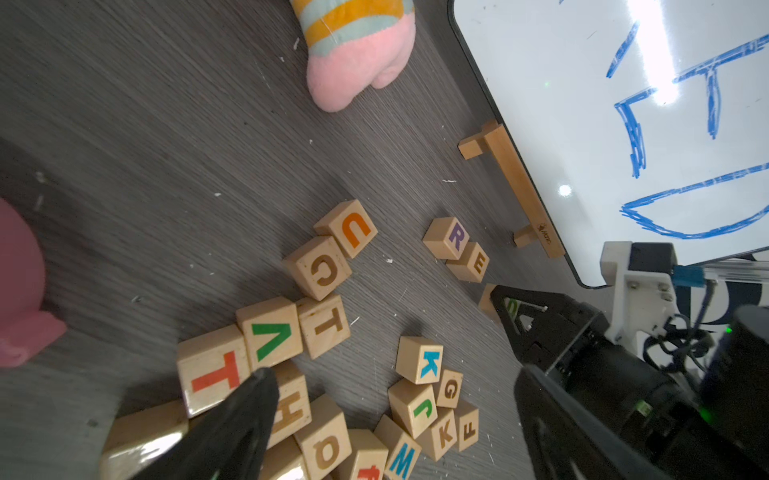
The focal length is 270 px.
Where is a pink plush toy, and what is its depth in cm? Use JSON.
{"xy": [359, 34], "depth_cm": 15.8}
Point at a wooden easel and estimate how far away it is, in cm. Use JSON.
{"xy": [492, 141], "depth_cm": 27.0}
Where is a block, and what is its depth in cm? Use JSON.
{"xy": [212, 362], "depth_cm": 13.6}
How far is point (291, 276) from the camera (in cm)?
18.9
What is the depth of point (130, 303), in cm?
13.9
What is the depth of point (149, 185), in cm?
14.5
